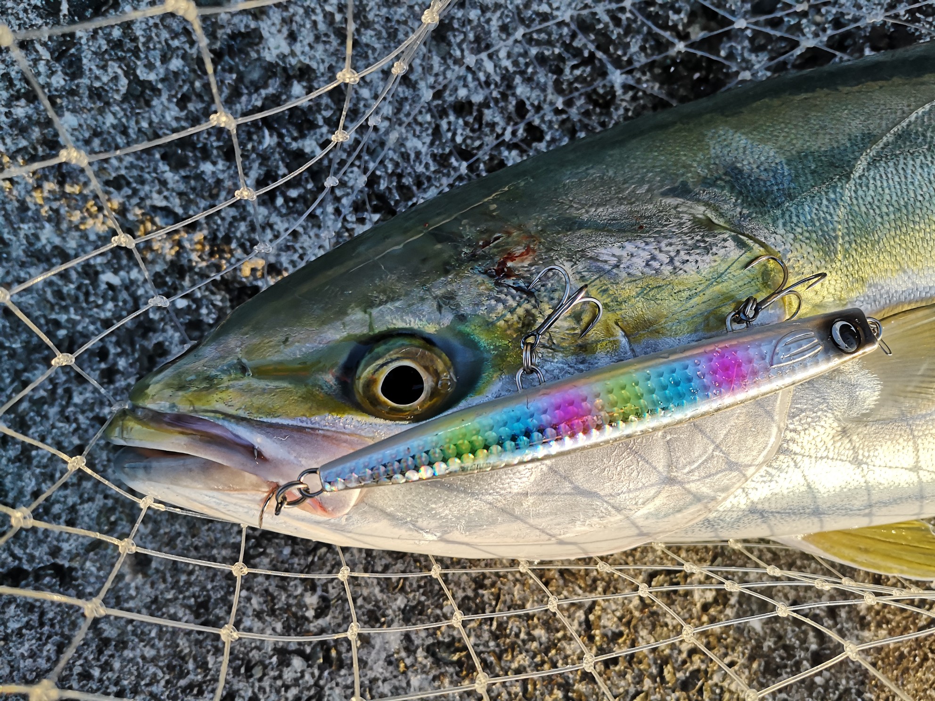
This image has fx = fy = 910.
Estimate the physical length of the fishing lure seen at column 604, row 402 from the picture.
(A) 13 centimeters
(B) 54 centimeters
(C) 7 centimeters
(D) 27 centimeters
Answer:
A
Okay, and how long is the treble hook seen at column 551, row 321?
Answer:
3 centimeters
